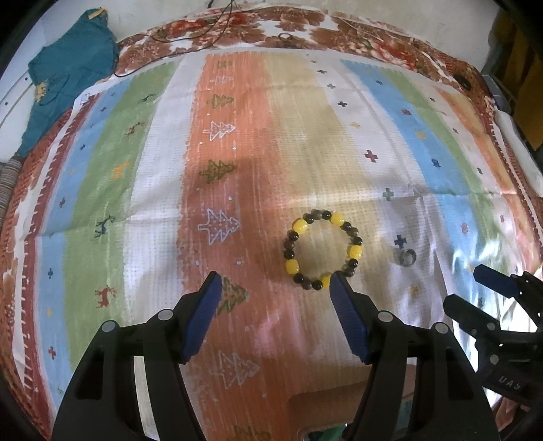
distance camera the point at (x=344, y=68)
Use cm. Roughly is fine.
35
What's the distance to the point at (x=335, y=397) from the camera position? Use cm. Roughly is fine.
14
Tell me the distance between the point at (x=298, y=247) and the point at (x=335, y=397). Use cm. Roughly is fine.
16
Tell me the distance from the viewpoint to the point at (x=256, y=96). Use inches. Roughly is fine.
11
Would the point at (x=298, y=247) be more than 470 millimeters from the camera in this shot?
no
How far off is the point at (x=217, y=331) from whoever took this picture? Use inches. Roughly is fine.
6
